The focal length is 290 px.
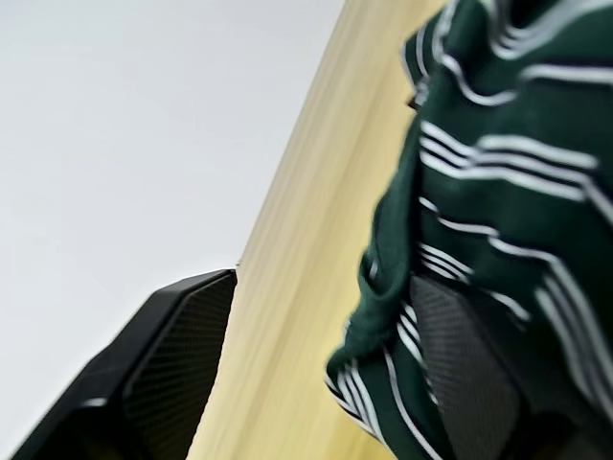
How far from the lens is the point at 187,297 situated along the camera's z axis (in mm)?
70

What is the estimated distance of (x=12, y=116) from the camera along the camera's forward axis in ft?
1.768

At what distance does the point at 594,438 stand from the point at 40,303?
0.846 metres

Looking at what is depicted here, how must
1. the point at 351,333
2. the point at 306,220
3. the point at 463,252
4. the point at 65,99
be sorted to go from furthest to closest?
1. the point at 65,99
2. the point at 306,220
3. the point at 351,333
4. the point at 463,252

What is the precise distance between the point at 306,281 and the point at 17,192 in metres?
0.651

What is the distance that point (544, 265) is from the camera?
0.080 metres

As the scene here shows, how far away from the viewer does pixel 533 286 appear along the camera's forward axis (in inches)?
3.03

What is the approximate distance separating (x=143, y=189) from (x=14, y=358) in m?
0.452

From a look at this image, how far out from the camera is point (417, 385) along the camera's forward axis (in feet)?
0.329

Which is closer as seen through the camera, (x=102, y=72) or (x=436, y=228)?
(x=436, y=228)

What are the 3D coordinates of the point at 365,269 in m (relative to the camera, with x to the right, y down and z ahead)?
(0.024, 0.009, 0.127)

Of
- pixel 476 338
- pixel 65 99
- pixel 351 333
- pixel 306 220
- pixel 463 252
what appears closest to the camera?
pixel 476 338

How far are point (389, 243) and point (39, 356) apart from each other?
2.759 ft

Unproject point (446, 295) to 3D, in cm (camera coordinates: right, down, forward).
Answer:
(3.4, 1.2, 7.4)

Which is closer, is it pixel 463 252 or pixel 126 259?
pixel 463 252

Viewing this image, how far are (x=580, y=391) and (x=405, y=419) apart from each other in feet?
0.179

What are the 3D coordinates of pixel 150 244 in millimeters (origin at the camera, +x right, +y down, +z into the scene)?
(-373, -10, 673)

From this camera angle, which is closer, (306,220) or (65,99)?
(306,220)

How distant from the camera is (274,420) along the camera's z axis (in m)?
0.237

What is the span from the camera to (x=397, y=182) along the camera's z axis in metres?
0.108

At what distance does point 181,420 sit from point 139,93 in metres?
0.744

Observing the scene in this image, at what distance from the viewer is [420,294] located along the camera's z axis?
0.290 ft

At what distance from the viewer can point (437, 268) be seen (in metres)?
0.099
